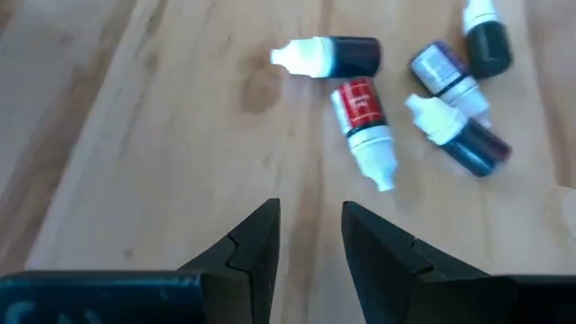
The camera is separated from the spot at pixel (175, 122) by 0.12m.
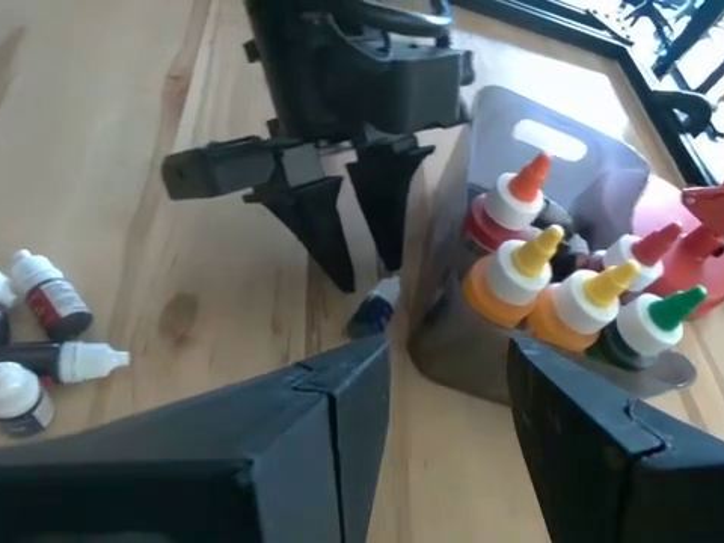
The camera is separated from the spot at pixel (47, 113) by 0.31m.
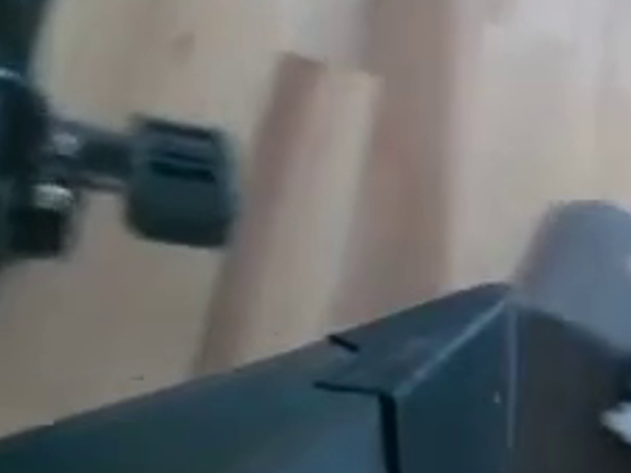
The camera is separated from the spot at pixel (15, 21) by 0.26m.
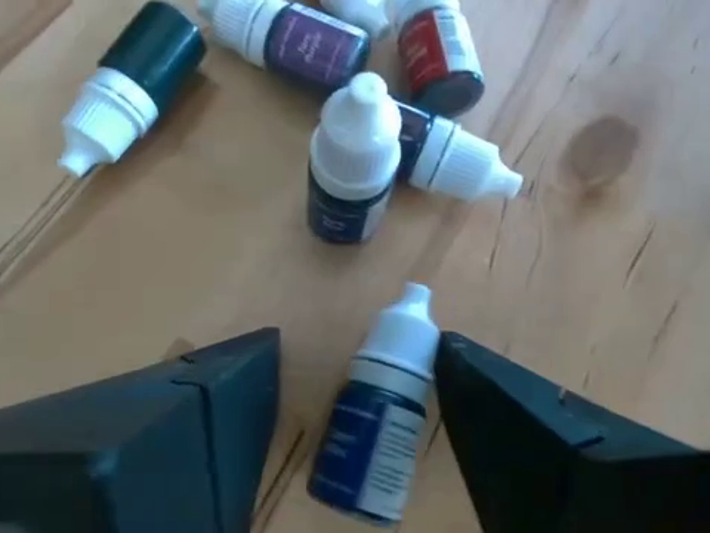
The camera is separated from the spot at pixel (410, 387) by 0.09m.
